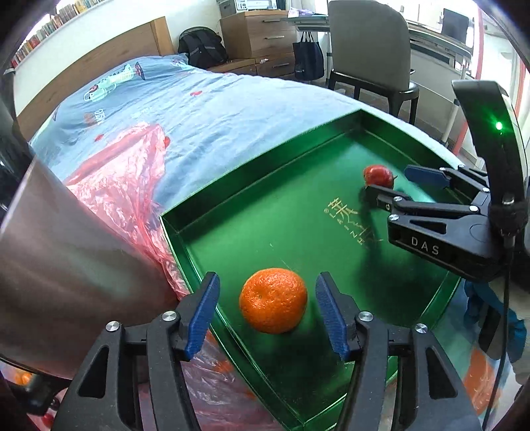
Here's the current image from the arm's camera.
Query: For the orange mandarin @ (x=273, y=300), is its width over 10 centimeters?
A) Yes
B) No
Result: B
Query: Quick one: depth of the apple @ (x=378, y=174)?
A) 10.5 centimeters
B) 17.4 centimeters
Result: B
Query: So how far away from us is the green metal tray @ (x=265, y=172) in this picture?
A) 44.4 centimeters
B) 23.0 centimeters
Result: B
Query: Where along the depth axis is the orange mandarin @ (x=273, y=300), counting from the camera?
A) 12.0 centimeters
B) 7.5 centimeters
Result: A
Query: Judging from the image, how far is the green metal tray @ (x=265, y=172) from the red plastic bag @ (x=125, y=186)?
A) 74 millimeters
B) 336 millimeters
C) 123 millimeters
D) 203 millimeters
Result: D
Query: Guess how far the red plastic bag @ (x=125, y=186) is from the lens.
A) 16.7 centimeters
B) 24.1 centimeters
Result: B
